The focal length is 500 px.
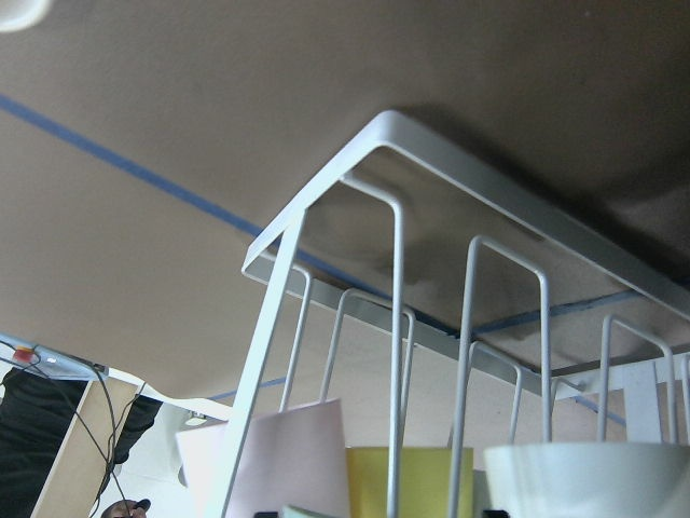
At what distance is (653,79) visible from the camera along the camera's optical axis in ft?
0.45

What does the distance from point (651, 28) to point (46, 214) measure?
28.2 centimetres

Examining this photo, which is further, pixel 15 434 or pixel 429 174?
pixel 15 434

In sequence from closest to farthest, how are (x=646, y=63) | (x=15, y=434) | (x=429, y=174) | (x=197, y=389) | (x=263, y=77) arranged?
(x=646, y=63), (x=263, y=77), (x=429, y=174), (x=197, y=389), (x=15, y=434)

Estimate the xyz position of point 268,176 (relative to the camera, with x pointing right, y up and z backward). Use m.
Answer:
(-0.032, 0.035, -0.207)

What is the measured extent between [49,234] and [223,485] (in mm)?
204

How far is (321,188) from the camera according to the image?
0.623 feet

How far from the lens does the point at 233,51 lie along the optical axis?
15.6 cm

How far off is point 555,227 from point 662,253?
5.3 centimetres

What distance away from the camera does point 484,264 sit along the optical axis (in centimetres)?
23.7

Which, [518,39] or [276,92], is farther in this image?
[276,92]

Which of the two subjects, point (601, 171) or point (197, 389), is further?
point (197, 389)

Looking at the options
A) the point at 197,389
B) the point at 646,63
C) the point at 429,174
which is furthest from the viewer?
the point at 197,389

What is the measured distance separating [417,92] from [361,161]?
0.04 m

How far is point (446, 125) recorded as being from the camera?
0.17 meters

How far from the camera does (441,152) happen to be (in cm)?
16.8

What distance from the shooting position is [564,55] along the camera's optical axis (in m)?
0.14

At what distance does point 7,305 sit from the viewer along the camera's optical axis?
426 mm

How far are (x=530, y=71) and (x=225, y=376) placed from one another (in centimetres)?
42.9

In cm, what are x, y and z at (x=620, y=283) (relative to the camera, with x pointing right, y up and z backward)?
(12.6, -1.0, -22.9)

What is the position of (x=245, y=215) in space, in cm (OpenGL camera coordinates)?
(-4.7, 2.2, -23.7)

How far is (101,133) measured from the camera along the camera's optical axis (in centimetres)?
20.2
